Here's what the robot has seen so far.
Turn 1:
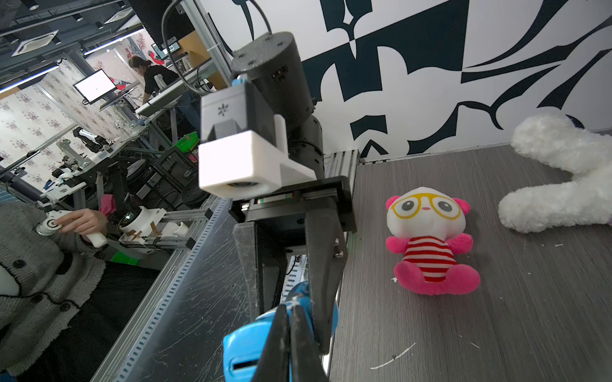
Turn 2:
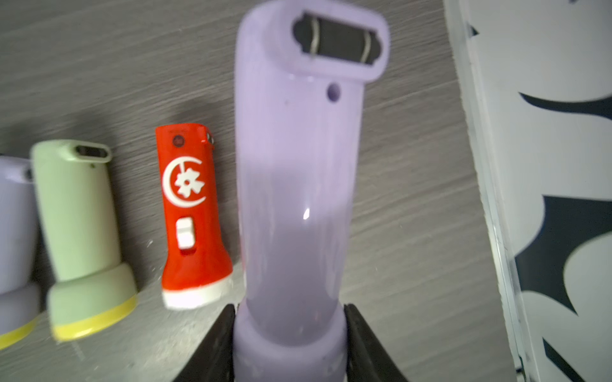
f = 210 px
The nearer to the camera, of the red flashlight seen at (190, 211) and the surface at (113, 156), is the red flashlight seen at (190, 211).
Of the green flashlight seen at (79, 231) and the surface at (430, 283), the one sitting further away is the surface at (430, 283).
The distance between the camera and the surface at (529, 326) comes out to 213 mm.
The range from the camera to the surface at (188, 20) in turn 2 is 168 mm.
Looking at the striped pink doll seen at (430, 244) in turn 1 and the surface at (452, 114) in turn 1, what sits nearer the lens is the striped pink doll seen at (430, 244) in turn 1.
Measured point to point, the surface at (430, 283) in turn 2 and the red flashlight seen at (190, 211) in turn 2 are 214 mm apart.
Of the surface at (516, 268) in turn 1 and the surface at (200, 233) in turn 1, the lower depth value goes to the surface at (516, 268) in turn 1.
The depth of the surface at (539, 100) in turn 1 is 470 mm.
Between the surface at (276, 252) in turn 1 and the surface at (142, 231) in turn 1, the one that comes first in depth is the surface at (276, 252) in turn 1.
